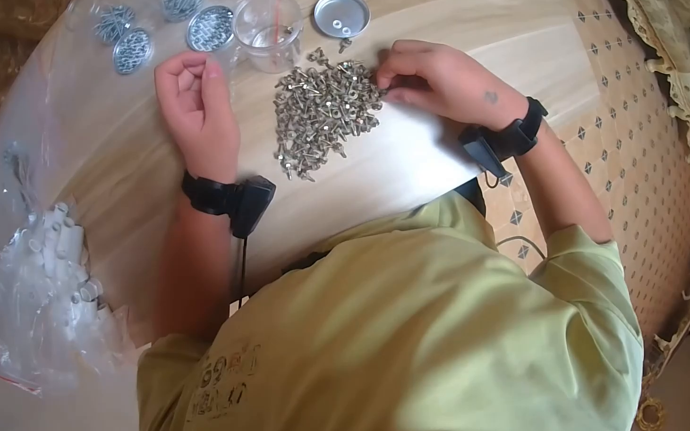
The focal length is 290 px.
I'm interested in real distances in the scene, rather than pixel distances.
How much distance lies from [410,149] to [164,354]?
1.269 feet

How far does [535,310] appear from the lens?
16.6cm

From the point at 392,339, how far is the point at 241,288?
0.229 metres

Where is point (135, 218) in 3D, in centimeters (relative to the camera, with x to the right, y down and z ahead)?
(-28.8, 0.3, 32.5)

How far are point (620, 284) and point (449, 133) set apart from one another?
0.278 metres

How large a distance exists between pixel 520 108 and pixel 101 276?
609 mm

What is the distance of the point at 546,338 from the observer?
0.485ft

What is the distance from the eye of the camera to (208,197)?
0.280m

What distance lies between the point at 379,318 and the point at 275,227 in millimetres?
197

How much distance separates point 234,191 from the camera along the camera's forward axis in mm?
296

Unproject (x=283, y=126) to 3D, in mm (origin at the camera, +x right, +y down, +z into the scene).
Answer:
(-71, -102, 316)

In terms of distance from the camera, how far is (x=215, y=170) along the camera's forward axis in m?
0.270

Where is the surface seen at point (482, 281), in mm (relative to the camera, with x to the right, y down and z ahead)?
(102, 49, 194)

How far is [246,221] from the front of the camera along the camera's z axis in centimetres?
31.3

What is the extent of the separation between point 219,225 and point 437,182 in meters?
0.267

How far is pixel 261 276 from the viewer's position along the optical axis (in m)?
0.370

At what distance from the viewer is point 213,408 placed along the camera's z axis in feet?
0.561

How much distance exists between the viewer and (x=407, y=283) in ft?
0.694
